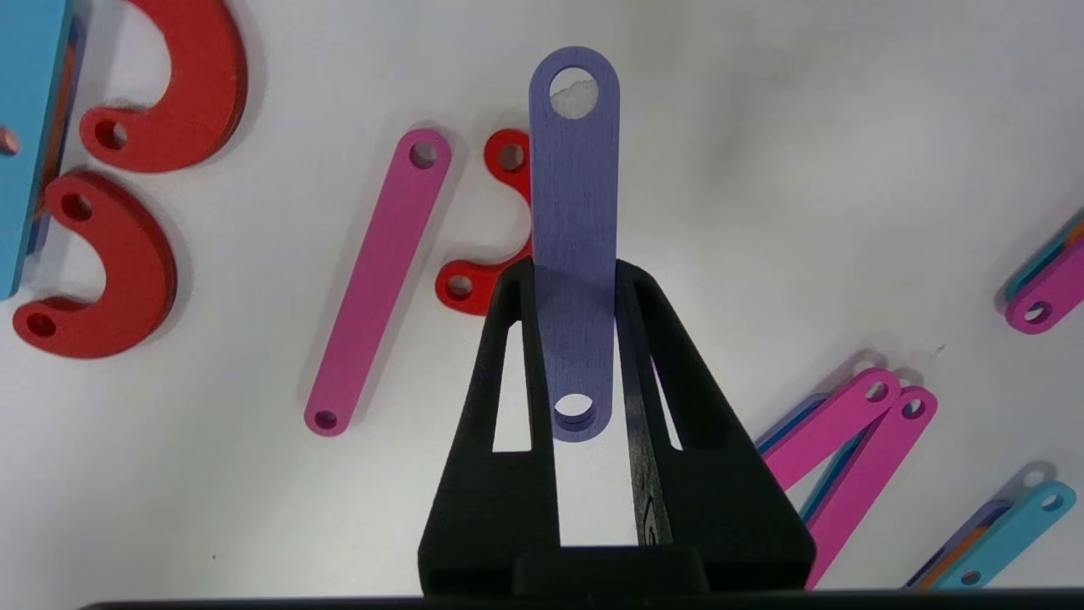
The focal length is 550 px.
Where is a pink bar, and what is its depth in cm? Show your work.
Pixel: (412, 180)
Edge pixels: (352, 273), (399, 291)
Size in the image = √((399 - 352)² + (291 - 273)²) = 50 px
Actual size ≈ 1.8 cm
Distance = focal length × actual size / size in the image = 550 × 1.8 / 50 = 19.8 cm
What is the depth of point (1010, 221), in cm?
20.8
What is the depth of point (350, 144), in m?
0.19
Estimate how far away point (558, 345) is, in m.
0.14
